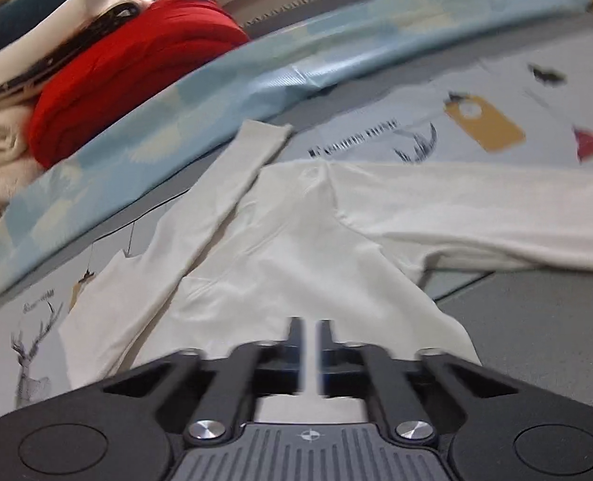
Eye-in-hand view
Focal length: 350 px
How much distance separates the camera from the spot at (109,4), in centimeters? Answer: around 66.9 centimeters
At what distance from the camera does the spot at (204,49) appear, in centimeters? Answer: around 65.6 centimeters
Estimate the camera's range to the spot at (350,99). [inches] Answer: around 21.1 inches
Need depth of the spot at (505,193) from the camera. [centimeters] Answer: around 32.2 centimeters
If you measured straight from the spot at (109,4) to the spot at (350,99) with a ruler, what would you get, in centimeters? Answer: around 70.2 centimeters
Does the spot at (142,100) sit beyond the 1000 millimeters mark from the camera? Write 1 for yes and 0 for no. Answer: 0
